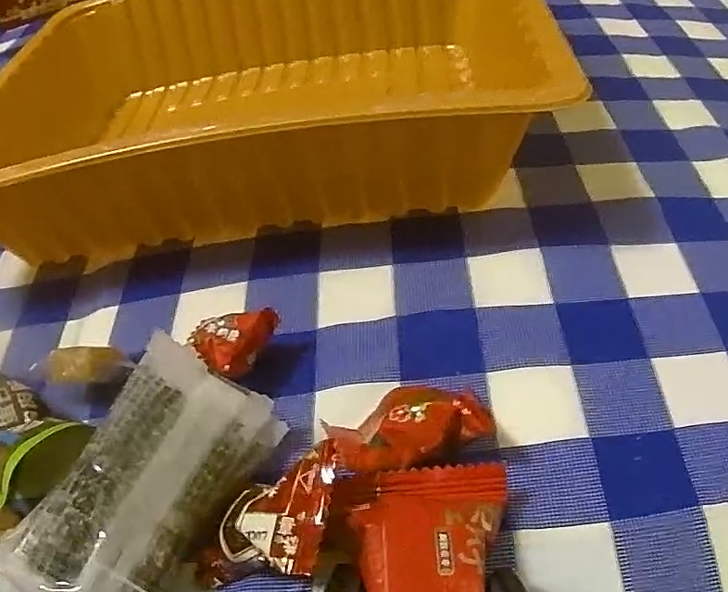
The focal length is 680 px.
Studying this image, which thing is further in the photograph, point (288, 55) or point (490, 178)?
point (288, 55)

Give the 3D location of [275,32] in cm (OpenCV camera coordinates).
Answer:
(-5.3, -15.5, 38.5)

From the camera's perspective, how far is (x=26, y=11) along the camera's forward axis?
22.26 inches

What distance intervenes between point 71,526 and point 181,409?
4.5 cm

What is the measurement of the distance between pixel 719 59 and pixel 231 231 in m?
0.29

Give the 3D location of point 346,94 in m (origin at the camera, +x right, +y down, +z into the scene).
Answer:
(-0.010, -0.108, 0.359)

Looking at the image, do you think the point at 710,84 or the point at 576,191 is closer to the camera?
the point at 576,191

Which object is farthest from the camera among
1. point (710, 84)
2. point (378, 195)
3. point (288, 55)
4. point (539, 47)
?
point (288, 55)

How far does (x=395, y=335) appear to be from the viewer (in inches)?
9.09

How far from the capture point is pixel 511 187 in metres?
0.28

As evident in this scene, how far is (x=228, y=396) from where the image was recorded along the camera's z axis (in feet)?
0.63

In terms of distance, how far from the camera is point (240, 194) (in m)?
0.26

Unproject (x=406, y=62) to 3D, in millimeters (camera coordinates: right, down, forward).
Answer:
(21, -132, 375)

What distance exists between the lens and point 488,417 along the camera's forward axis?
0.19 meters

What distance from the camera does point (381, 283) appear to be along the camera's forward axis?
0.822 ft

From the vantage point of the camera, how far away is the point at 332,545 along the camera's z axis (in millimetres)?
156

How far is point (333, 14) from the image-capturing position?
378mm

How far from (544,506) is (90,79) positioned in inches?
14.03

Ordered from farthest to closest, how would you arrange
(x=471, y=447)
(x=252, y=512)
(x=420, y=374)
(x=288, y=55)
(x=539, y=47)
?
(x=288, y=55) → (x=539, y=47) → (x=420, y=374) → (x=471, y=447) → (x=252, y=512)

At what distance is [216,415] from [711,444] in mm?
145

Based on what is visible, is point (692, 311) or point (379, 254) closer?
point (692, 311)

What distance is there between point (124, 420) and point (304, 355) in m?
0.07

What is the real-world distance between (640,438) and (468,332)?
0.221ft
